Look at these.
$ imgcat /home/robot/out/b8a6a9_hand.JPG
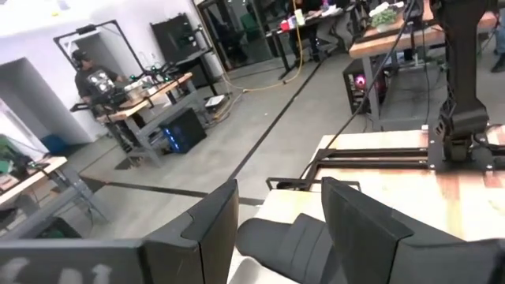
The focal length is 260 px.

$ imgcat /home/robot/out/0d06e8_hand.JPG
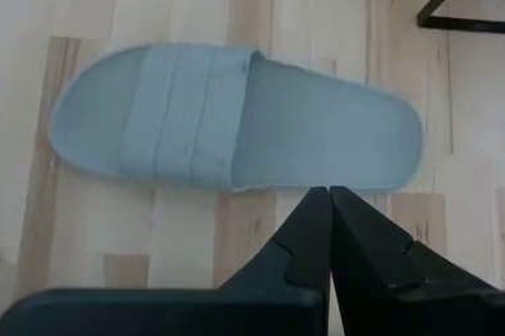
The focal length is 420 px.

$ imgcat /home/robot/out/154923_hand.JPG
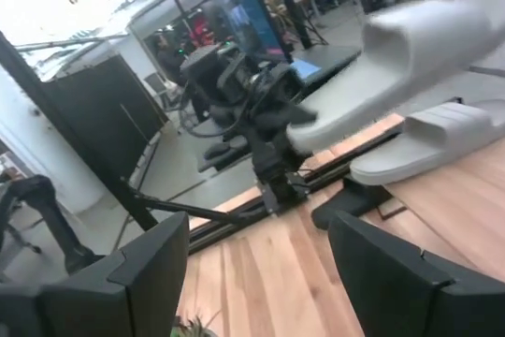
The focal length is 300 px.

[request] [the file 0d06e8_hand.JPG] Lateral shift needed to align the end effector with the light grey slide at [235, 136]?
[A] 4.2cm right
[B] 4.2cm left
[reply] B
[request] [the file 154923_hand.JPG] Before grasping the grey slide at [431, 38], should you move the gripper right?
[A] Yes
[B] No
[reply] A
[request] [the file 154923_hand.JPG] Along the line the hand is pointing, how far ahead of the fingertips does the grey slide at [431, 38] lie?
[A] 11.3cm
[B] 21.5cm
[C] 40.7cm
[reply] B
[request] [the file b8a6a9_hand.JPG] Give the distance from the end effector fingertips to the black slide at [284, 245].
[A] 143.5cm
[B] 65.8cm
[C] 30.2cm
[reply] C
